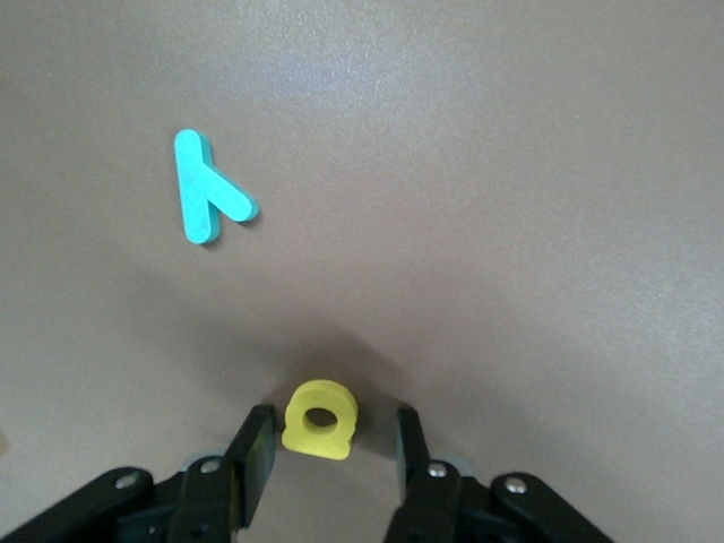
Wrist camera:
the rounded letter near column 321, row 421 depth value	15 cm
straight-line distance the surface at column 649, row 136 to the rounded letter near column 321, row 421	14 cm
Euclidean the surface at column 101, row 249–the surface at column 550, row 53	16 cm
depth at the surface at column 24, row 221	15 cm
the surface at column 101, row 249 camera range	15 cm
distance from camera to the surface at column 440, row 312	15 cm
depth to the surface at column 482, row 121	14 cm
